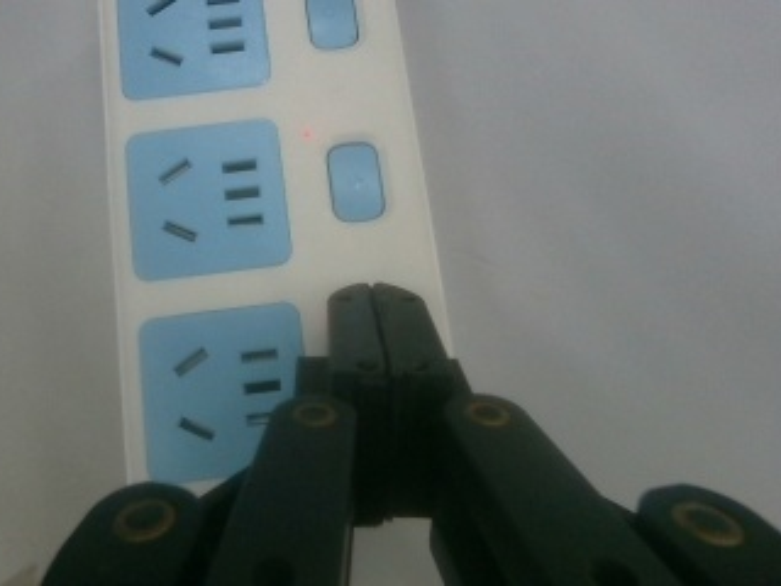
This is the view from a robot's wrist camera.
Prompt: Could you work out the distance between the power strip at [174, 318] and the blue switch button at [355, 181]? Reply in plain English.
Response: A string stretched from the power strip at [174, 318] to the blue switch button at [355, 181] would measure 0.049m.

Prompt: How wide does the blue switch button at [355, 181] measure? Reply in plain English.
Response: The breadth of the blue switch button at [355, 181] is about 0.011m.

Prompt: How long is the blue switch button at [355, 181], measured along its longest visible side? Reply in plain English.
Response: In real life, the blue switch button at [355, 181] is about 0.018m long.

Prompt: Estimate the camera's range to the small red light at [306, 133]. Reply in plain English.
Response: Relative to the camera, the small red light at [306, 133] sits at a depth of 0.119m.

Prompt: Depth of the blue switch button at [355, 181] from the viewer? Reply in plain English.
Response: The photo places the blue switch button at [355, 181] at a depth of 0.117m.

